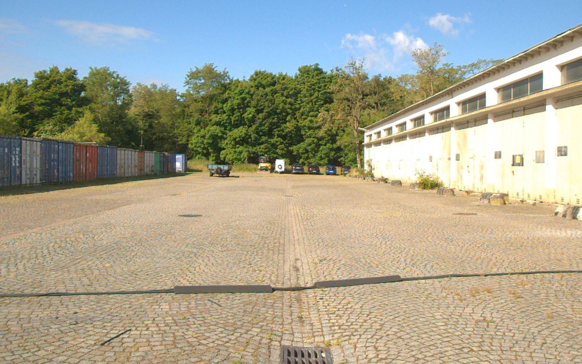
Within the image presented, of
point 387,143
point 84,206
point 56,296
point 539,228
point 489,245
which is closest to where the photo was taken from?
point 56,296

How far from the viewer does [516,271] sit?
791 cm

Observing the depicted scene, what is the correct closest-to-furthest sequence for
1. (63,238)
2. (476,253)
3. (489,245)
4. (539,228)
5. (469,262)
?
(469,262) → (476,253) → (489,245) → (63,238) → (539,228)

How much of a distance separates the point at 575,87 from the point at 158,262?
15990 millimetres

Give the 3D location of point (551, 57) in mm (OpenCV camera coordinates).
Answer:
(9573, -4371, 20408)

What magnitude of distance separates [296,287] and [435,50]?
70.5 m

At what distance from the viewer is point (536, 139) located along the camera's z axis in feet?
72.1

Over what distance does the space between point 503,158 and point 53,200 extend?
19.4 metres

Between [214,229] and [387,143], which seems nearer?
[214,229]

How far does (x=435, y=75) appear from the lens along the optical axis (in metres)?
73.1

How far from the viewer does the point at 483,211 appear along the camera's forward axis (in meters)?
16.9

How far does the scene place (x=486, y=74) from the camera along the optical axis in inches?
1043

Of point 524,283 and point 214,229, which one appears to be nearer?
point 524,283

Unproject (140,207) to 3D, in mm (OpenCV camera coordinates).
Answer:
(-5428, 880, 20070)

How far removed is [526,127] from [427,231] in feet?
41.9

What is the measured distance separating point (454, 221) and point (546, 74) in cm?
988

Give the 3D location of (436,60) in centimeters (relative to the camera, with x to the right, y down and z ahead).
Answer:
(1875, -1487, 7164)

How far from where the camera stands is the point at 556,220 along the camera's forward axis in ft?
45.7

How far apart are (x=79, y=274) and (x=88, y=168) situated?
34032 mm

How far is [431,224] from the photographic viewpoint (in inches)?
549

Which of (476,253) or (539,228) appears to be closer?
(476,253)

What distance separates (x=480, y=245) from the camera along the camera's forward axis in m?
10.2

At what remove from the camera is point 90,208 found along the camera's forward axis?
62.8ft
